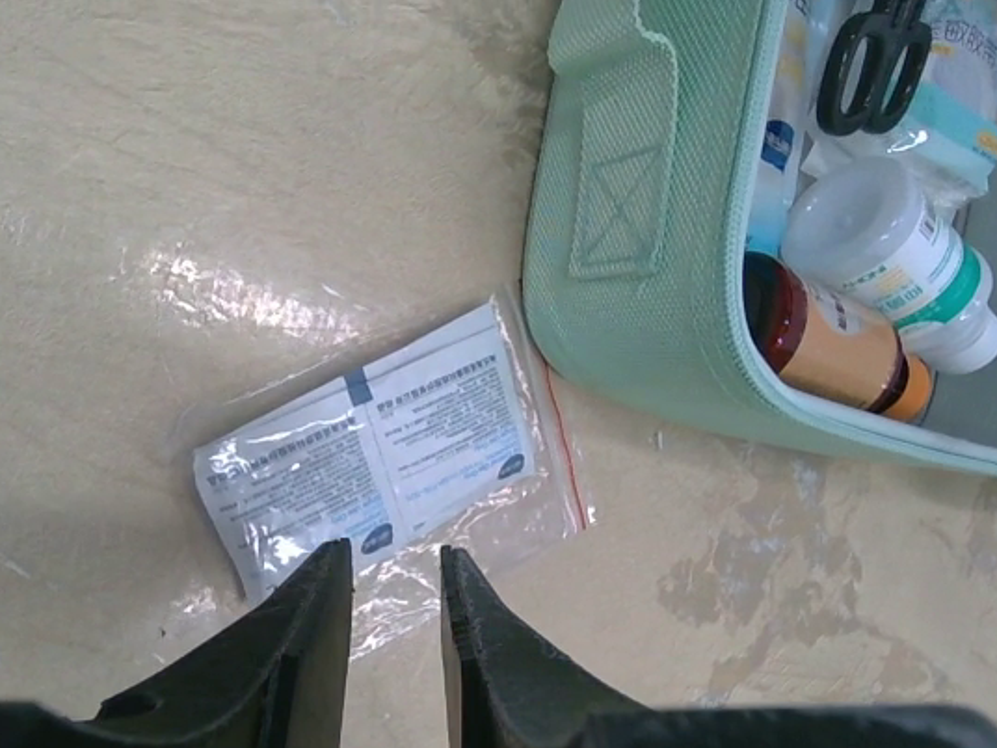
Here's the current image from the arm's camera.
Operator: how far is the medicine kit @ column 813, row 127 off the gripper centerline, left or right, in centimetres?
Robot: right 14.5
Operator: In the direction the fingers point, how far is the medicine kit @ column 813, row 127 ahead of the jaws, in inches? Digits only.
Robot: 6.8
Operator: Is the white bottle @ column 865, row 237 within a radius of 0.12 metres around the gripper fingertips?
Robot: no
